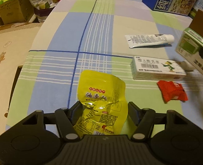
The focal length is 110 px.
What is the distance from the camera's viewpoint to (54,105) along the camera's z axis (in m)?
0.183

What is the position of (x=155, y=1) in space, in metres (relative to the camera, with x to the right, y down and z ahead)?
(0.216, -0.323, 0.337)

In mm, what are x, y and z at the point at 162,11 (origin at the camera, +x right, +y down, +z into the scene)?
(268, -314, 382)

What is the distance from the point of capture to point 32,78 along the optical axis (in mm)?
202

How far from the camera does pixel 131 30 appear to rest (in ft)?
0.955

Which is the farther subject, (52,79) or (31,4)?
(31,4)

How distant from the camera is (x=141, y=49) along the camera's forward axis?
26.0 centimetres

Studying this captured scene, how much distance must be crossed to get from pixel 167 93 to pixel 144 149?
180 mm

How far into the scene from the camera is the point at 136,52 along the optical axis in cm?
25.4

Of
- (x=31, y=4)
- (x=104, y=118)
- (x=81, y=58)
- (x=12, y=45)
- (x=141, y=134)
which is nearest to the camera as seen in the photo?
(x=141, y=134)

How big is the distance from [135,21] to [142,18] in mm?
41

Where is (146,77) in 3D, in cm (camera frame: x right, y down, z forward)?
(9.0, -0.8, 21.7)

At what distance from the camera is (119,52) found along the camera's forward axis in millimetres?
249

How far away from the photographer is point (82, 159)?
4.5cm

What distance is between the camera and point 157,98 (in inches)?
8.02

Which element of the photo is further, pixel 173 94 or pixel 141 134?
pixel 173 94

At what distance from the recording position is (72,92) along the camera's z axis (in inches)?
7.78

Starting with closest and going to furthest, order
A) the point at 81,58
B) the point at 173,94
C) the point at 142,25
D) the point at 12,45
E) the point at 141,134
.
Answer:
the point at 141,134
the point at 173,94
the point at 81,58
the point at 142,25
the point at 12,45

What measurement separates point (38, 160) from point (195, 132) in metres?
0.092

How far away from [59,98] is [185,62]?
29.3 centimetres

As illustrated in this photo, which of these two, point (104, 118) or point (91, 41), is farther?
point (91, 41)

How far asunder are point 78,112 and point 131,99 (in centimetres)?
10.8

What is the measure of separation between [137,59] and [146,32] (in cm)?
14.4
